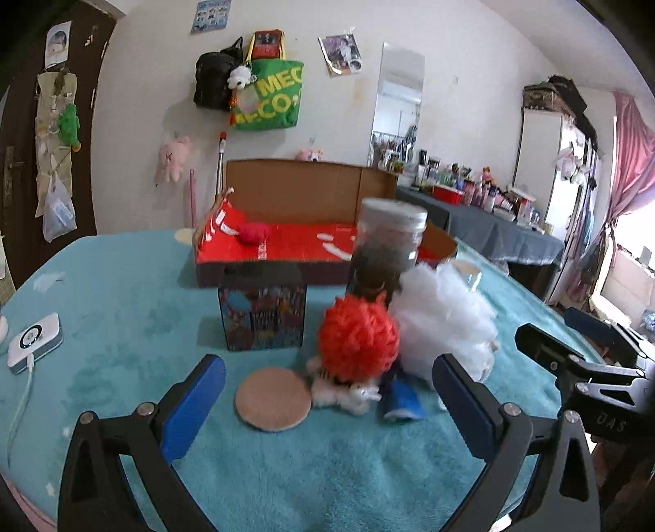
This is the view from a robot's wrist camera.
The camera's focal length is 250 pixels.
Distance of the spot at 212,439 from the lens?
around 5.1 in
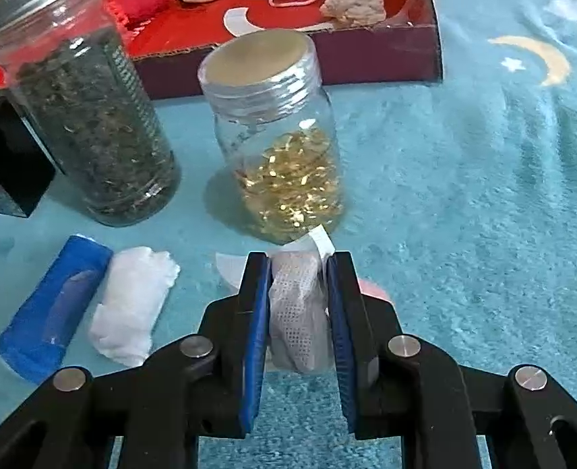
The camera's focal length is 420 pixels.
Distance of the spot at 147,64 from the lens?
around 9.2 in
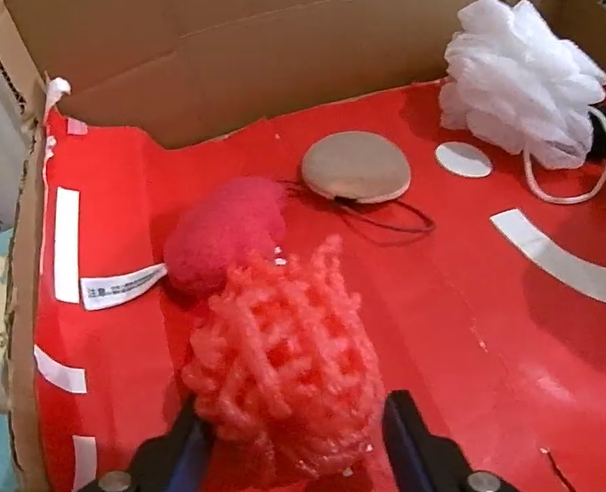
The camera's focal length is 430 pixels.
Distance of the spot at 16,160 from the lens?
around 41.1 in
